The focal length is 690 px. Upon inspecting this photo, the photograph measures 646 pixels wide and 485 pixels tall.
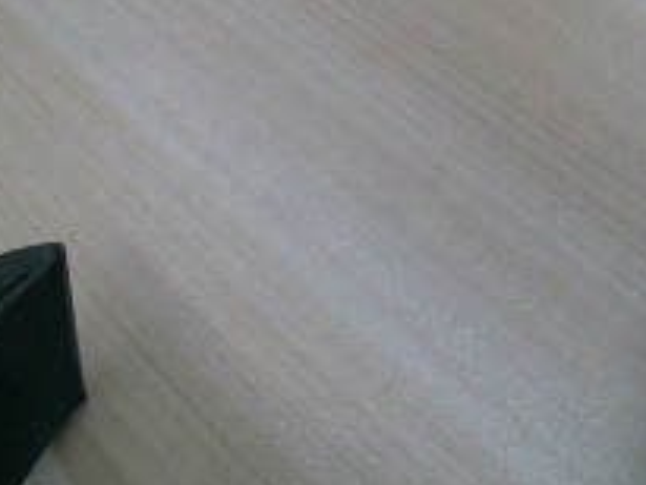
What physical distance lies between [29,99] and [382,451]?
0.08 metres

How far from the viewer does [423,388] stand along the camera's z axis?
98 mm

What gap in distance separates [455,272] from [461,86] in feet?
0.11

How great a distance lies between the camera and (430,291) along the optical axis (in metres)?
0.10

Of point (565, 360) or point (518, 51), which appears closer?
point (565, 360)

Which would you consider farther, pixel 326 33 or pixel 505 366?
pixel 326 33

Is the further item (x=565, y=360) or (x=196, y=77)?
(x=196, y=77)

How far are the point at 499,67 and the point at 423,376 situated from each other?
0.06m

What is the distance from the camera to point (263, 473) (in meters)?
0.09

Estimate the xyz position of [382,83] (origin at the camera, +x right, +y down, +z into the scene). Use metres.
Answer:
(0.011, -0.028, 0.119)

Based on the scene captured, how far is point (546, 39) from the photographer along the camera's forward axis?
12.2 cm

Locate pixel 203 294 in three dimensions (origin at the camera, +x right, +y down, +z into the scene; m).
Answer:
(-0.018, 0.008, 0.105)

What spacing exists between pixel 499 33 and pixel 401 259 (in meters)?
0.05

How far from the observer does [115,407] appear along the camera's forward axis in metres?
0.10

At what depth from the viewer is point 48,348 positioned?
74mm

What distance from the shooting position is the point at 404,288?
10.4 centimetres

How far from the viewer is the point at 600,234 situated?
0.11 m

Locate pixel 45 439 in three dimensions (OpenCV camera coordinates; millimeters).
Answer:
(-31, 22, 77)

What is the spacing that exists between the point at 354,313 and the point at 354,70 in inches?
1.76

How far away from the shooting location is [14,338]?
68 millimetres
